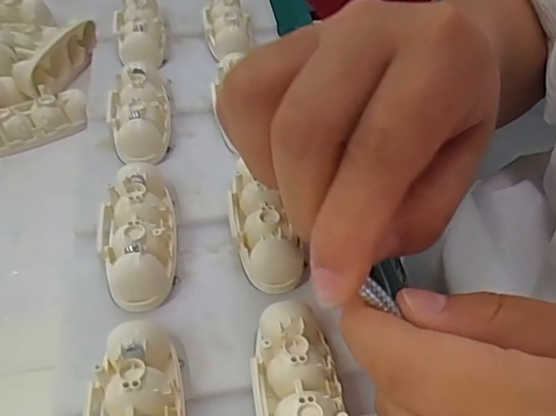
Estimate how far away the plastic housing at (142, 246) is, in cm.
18.8
